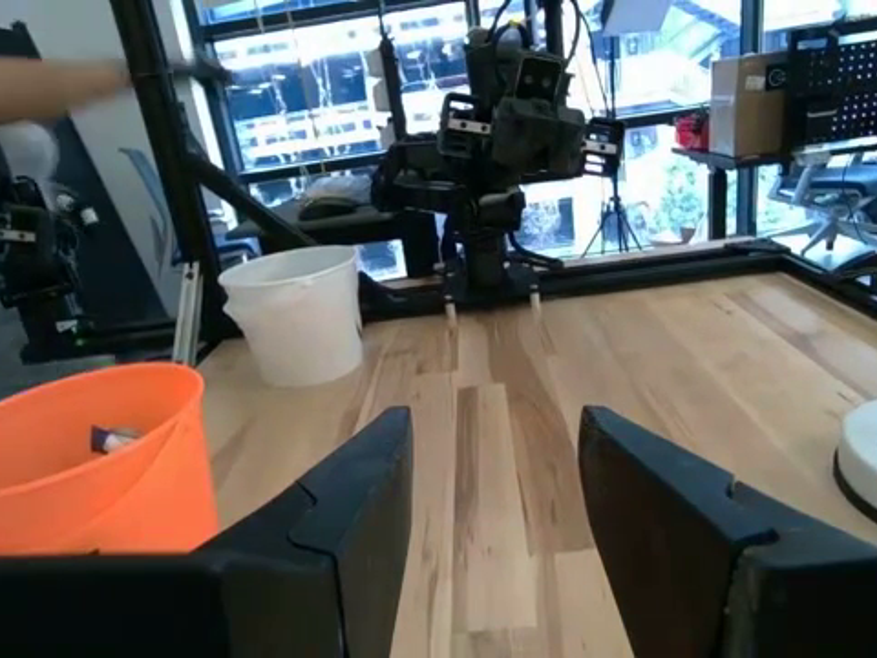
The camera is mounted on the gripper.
In the left-right direction, how far is the orange basket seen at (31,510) from the fingers? Report lengths in centimeters.
Answer:
Left: 19.7 cm
I need the approach-axis distance from the fingertips to the orange basket. Report lengths in centimeters.
Answer:
12.1 cm
